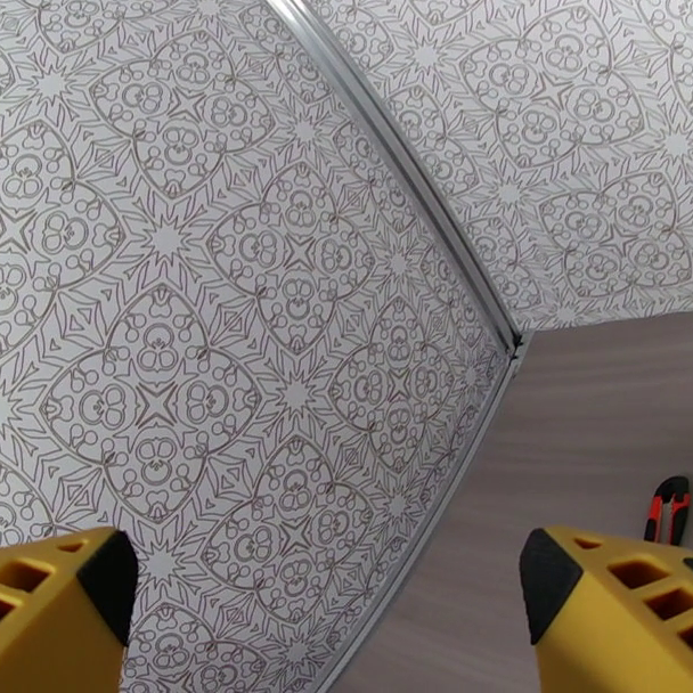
Tell me how much farther the gripper must advance to line up with the red-and-black utility knife. Measure in cm. Reply in plain English.
=> Measured along the approach axis, the fingertips are short of the red-and-black utility knife by 15.9 cm.
Tell me which way, left or right, the TCP should go for the red-and-black utility knife. Reply in plain English.
=> From the hand's current position, the red-and-black utility knife is to the right.
